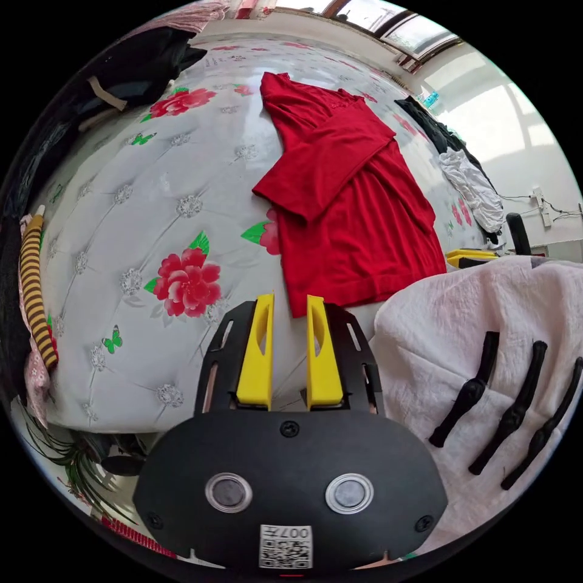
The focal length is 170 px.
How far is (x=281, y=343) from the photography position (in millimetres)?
241

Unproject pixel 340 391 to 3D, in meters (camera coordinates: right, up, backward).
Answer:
(0.019, -0.040, -0.064)

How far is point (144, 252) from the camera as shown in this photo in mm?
193

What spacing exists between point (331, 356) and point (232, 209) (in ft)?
0.82

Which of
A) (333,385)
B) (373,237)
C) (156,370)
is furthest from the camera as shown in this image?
(373,237)

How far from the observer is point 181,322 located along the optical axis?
0.20 meters

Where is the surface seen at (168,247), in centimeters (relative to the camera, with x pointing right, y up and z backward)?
(-18.4, 7.0, -20.5)

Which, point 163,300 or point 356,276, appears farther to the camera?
point 356,276

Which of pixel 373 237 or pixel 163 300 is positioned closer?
pixel 163 300

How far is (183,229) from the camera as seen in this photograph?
0.21 metres

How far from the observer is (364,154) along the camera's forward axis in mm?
301

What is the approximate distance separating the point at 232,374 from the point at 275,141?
389 millimetres

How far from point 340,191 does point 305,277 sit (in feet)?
0.61

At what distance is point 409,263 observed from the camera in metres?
0.31

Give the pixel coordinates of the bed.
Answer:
(121,255)

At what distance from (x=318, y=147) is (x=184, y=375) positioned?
0.47m

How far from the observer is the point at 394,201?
32.1 cm

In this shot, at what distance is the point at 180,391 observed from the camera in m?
0.19
